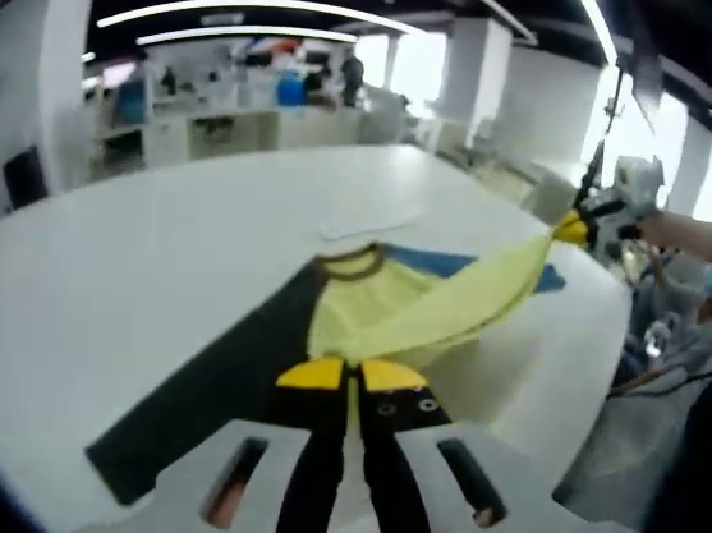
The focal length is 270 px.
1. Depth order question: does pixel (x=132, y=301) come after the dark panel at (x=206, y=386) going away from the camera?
yes
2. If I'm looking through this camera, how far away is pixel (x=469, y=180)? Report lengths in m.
0.960m from the camera.
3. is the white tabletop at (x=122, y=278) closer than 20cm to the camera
no
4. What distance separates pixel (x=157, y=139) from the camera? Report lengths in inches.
Depth: 59.1in.
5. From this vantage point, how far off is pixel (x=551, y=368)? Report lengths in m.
Depth: 0.335m.
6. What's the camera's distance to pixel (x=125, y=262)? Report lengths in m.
It's roughly 0.376m from the lens.
